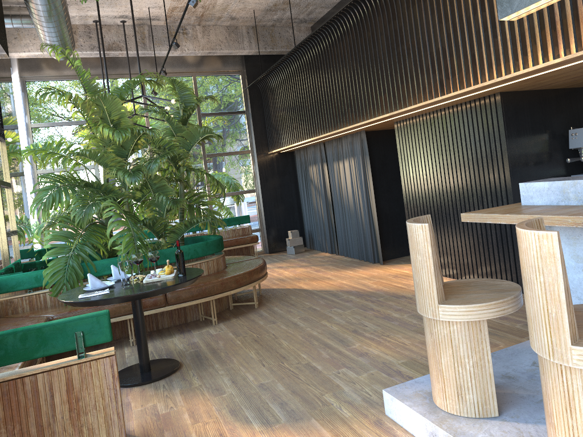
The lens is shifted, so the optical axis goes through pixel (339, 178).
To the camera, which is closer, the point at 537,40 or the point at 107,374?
the point at 107,374

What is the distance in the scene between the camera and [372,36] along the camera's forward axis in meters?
6.13

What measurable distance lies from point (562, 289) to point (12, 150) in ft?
18.5

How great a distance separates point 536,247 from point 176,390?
2.94 meters

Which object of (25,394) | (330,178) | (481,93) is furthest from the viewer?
(330,178)

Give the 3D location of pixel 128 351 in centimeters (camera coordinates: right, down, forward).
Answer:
(-200, 165, 480)

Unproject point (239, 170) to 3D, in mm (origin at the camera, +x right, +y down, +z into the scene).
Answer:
(-2036, -145, 10316)

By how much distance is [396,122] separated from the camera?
6799 mm

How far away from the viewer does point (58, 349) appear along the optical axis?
8.47 ft

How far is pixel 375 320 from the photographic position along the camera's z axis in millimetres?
4791

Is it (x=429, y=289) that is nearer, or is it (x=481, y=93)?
(x=429, y=289)

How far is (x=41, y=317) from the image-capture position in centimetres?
455

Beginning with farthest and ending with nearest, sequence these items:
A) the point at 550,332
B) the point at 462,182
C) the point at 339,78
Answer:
the point at 339,78 > the point at 462,182 > the point at 550,332

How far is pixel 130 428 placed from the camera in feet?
10.4

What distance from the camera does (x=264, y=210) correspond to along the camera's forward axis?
10.2 meters

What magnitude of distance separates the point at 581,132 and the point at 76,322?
467cm

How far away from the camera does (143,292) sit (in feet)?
11.9

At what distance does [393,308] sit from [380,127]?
10.3 feet

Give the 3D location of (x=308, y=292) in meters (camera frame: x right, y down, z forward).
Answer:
(-0.39, 1.43, 6.30)

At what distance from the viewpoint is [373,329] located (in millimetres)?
4511

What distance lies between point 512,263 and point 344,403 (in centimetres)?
269

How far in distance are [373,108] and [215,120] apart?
4819mm

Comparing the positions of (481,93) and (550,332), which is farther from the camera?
(481,93)
